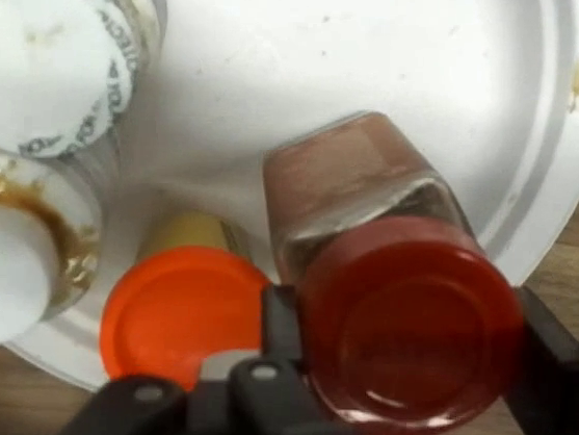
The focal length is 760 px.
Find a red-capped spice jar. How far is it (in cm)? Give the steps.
Location: (411, 320)
Edges: (389, 216), (433, 434)
Size in pixels = sqrt((433 - 389)^2 + (434 - 216)^2) = 222 px
Physical size ≈ 4.5 cm
Depth = focal length * physical size / size in pixels = 760 * 4.5 / 222 = 15.4 cm
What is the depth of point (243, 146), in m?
0.241
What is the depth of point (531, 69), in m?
0.228
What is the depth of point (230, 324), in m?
0.202
